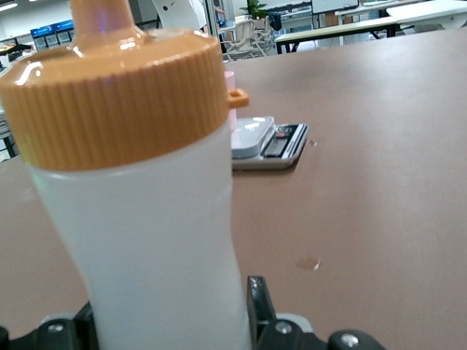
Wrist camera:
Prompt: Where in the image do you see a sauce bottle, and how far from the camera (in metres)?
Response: 145,218, 0.094 m

